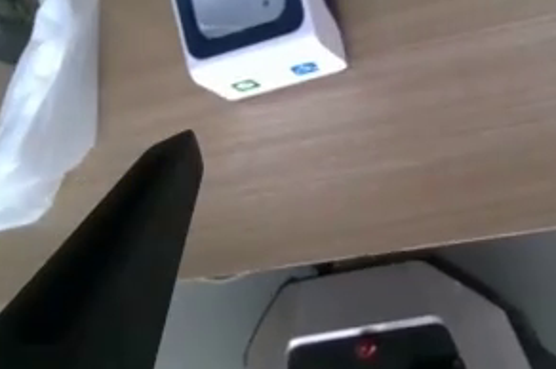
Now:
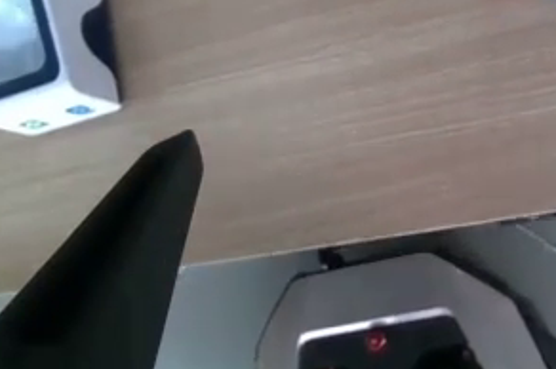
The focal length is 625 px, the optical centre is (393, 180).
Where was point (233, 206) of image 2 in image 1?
[488, 177]
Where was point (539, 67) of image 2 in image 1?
out of view
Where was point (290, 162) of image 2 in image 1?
out of view
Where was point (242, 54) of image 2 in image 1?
[497, 7]
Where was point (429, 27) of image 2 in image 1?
out of view
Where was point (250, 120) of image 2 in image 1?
[509, 81]
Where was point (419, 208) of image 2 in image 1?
out of view
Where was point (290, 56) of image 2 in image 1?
out of view
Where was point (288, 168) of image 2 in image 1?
out of view
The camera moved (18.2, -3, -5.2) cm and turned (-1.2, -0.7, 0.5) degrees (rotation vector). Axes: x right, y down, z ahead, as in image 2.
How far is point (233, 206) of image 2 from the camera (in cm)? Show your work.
Same point in image 1: (488, 177)
Lens distortion: small
With the camera's turn undone = (488, 177) rotated by (1.2, 0.7, -0.5) degrees = (496, 163)
Shift in x = 496 - 233 = 263 px
Pixels from centre = 496 - 393 = 103 px
Depth = (focal length · move right - pixels from centre · move ahead) / shift = (625 · 18.2 - 103 · (-5.2)) / 263 = (11375 - (-535.6)) / 263 = 11910.6 / 263 = 45.3 cm
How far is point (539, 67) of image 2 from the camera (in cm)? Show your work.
Same point in image 1: out of view, so can't triangulate
Depth ≈ 39.6 cm
